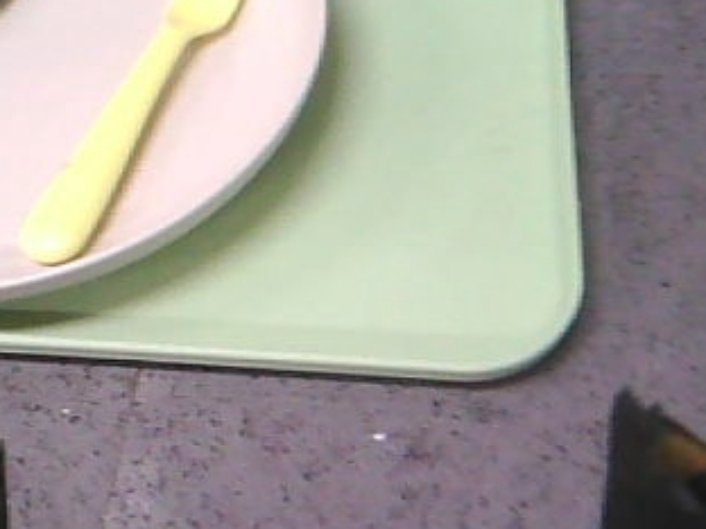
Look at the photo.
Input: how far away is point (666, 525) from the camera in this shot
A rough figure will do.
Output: Roughly 4 inches.
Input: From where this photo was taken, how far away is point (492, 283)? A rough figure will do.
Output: Approximately 13 inches.
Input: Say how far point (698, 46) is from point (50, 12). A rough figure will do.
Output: I get 9 inches.
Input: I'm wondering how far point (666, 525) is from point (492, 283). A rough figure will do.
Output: I get 9 inches.
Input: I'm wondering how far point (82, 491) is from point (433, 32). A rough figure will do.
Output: I'd say 8 inches.
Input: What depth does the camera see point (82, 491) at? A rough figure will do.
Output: I'd estimate 12 inches.
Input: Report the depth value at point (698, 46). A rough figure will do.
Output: Roughly 16 inches.
